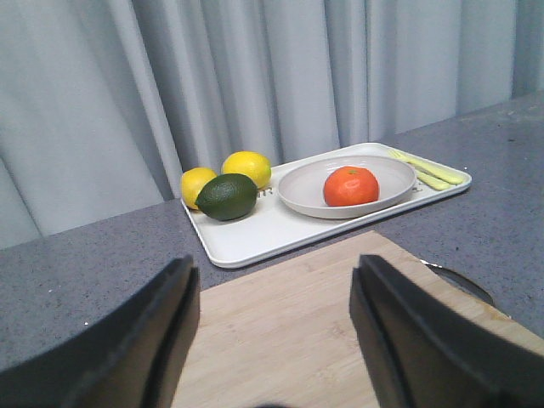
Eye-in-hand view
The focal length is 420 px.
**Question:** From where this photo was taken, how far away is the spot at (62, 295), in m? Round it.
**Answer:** 0.48 meters

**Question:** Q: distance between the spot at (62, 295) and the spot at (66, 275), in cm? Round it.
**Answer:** 4 centimeters

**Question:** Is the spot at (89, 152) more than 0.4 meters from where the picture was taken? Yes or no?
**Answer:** yes

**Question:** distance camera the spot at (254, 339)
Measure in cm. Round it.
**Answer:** 35 centimeters

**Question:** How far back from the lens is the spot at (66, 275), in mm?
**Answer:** 521 millimeters

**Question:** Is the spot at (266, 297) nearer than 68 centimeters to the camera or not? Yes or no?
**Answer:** yes

